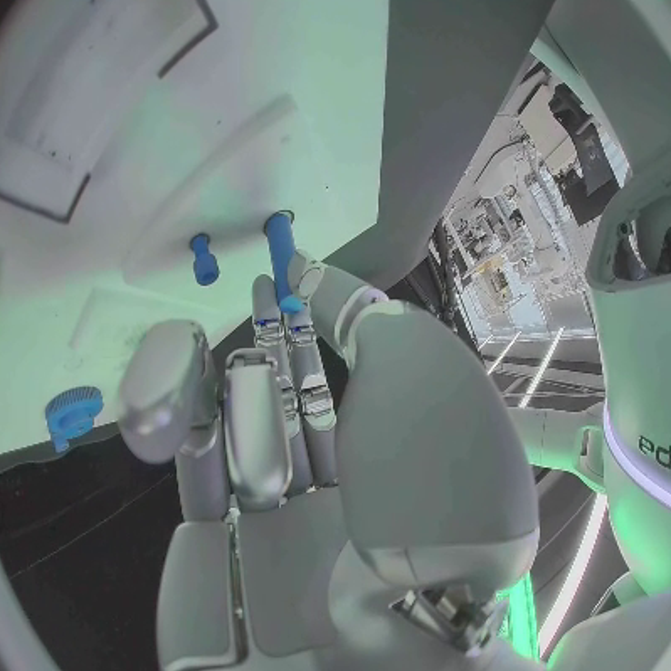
| deeper of the long blue peg at (280, 249) and the shorter blue peg at (204, 258) | the long blue peg |
| distance from camera to the point at (254, 264) | 17cm |
| point-to-point distance the point at (380, 248)–the long blue peg at (280, 249) | 23cm |
| the point at (380, 248) camera depth | 32cm |
